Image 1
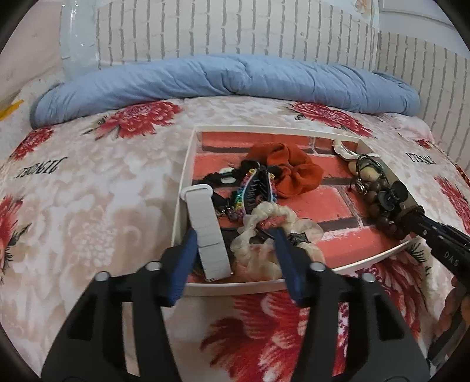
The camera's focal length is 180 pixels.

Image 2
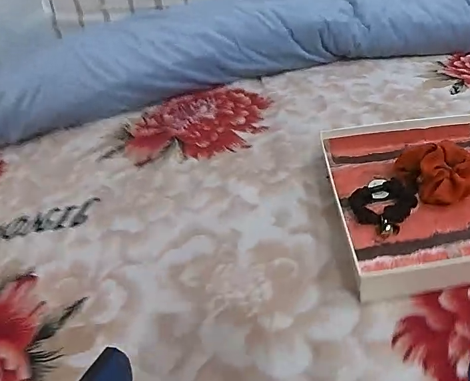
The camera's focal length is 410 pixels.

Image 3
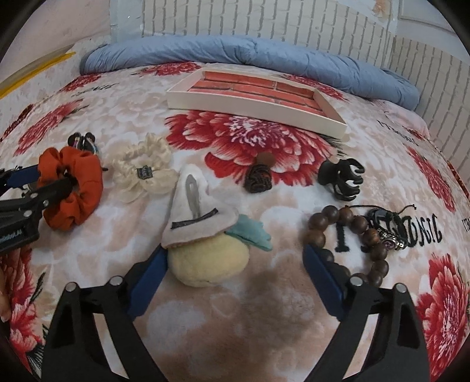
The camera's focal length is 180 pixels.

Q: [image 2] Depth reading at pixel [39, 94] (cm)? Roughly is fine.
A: Around 80 cm.
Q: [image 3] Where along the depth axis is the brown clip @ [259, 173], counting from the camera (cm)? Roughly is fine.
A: Around 18 cm.
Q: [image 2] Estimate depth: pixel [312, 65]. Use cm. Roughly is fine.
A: Around 78 cm.
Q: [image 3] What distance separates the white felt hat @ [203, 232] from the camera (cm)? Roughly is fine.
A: Around 10 cm.
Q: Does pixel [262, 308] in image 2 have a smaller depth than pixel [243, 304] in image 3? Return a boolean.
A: False
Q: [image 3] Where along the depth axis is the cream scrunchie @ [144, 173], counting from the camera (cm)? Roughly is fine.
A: Around 16 cm.
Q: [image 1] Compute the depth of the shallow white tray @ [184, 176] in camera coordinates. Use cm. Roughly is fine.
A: Around 18 cm.
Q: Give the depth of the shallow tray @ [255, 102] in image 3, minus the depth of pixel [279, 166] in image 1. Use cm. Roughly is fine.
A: 6 cm.
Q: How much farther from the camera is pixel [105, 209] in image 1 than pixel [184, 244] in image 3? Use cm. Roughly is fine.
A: 8 cm.
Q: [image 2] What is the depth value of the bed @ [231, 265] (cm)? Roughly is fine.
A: Around 38 cm.
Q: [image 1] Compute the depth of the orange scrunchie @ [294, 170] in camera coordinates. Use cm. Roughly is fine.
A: Around 21 cm.
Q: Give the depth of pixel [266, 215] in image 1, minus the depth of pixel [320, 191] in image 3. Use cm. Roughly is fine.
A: -5 cm.
